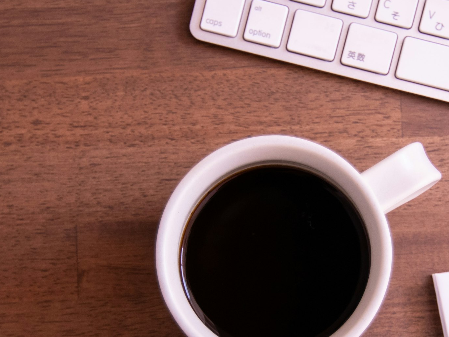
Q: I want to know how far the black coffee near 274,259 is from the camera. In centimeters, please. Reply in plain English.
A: Along the camera's viewing axis, the black coffee near 274,259 is 36 centimeters out.
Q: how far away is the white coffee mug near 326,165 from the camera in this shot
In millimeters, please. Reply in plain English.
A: Along the camera's viewing axis, the white coffee mug near 326,165 is 339 millimeters out.
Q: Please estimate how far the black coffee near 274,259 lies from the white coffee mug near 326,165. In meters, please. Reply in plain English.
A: A straight line from the black coffee near 274,259 to the white coffee mug near 326,165 would be 0.05 meters long.
